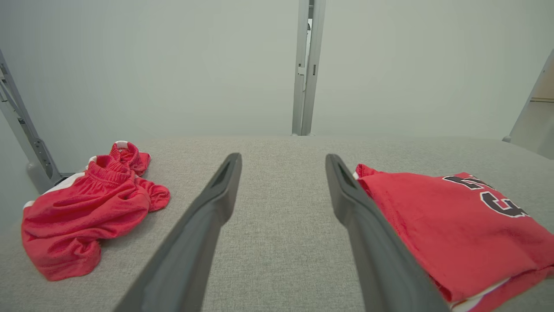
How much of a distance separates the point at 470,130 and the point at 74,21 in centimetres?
156.2

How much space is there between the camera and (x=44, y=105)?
0.74 meters

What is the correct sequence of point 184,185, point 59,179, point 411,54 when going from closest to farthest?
1. point 184,185
2. point 411,54
3. point 59,179

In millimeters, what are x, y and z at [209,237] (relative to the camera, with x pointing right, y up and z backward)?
(-22, -29, -68)

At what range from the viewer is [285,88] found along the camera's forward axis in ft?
2.54

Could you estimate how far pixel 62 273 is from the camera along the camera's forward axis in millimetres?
201

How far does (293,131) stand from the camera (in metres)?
0.86

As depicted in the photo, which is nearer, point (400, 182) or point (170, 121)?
point (400, 182)

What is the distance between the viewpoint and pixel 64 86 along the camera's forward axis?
2.339 ft

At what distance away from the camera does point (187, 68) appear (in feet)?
2.36

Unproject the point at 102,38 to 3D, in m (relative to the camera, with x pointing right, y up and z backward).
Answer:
(-0.564, 0.355, -0.657)

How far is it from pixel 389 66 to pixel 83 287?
3.062ft

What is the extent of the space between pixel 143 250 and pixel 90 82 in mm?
777

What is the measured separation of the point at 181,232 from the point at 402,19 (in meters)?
0.90

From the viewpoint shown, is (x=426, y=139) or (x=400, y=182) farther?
(x=426, y=139)

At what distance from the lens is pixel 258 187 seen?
328 mm

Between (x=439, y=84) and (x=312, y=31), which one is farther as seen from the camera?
(x=439, y=84)

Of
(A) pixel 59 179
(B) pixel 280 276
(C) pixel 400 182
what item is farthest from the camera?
(A) pixel 59 179

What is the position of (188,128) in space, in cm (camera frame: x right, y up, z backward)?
(-34.5, 7.7, -82.2)

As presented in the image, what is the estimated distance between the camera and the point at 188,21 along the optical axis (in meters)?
0.65

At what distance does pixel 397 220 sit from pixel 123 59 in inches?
34.68

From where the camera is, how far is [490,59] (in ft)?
2.50

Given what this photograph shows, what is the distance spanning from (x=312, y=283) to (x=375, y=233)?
0.18 metres
